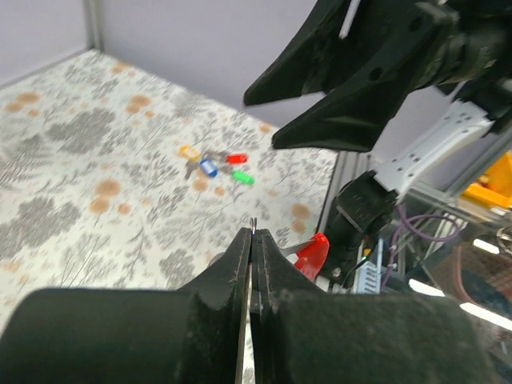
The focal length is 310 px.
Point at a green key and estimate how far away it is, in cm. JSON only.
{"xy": [241, 176], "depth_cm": 64.1}
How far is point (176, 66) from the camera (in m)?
0.833
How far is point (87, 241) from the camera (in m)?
0.467
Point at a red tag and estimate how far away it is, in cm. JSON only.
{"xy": [314, 251], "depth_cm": 19.2}
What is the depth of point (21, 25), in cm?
65.8
